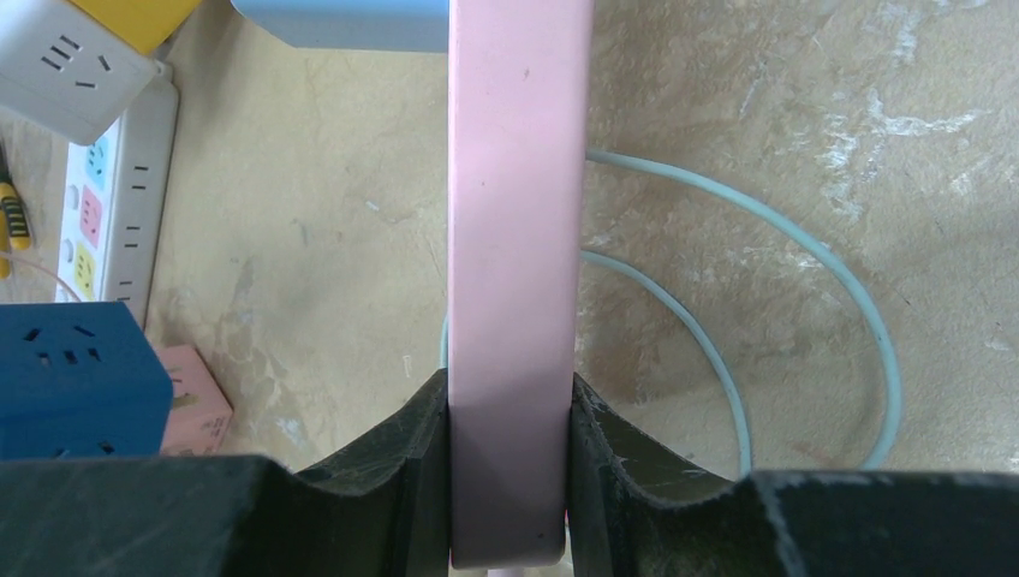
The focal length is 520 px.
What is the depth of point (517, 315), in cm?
11.0
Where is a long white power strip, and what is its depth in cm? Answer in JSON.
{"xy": [118, 168], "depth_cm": 31.8}
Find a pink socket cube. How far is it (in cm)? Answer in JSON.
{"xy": [200, 409], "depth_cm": 31.4}
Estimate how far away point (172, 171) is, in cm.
33.9
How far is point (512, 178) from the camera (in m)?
0.105
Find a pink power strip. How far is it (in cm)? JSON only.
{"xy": [518, 41], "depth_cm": 10.0}
